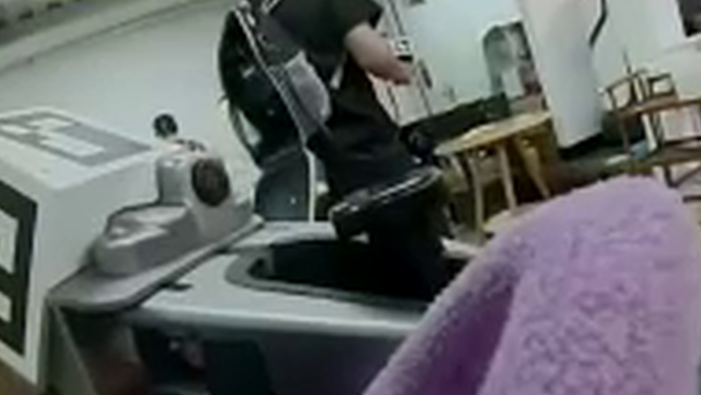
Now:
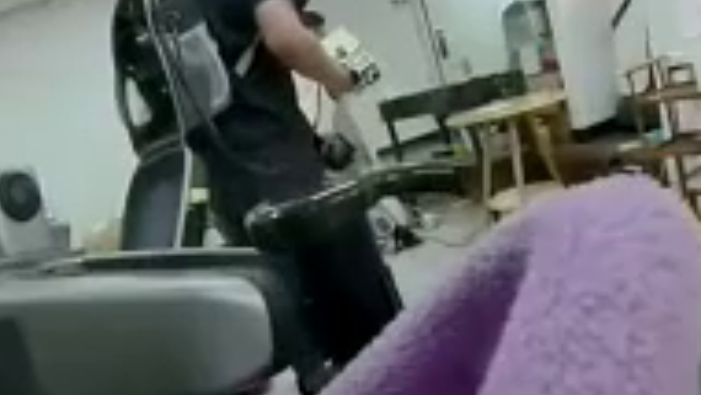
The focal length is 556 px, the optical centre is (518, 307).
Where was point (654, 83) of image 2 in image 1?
[635, 96]
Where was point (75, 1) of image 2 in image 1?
[58, 59]
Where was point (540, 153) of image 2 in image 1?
[529, 174]
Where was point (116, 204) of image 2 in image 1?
hidden
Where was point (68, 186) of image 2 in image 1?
hidden
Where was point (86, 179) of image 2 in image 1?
hidden
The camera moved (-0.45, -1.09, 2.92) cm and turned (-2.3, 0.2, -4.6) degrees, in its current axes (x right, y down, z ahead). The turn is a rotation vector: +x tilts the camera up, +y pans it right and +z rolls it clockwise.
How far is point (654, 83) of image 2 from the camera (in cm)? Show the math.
In image 1: (635, 96)
Lens distortion: too large to triangulate
Depth ~ 217.2 cm
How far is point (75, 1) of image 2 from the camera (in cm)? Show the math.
In image 1: (58, 59)
Lens distortion: too large to triangulate
Depth ~ 343.5 cm
